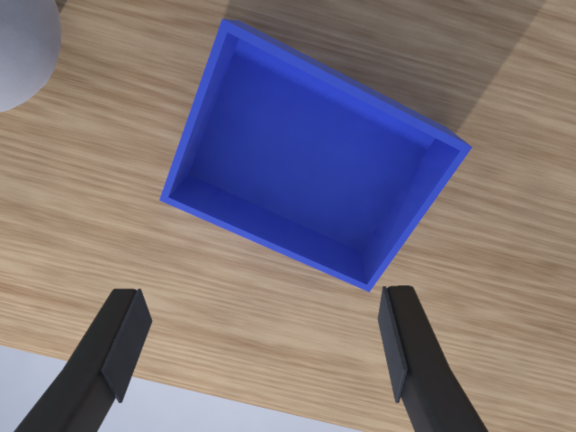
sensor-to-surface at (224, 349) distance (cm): 24
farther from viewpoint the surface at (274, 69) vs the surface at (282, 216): surface at (282, 216)
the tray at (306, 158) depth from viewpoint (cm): 18
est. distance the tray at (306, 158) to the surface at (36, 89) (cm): 11
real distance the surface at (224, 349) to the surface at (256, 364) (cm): 2
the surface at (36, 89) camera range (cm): 15
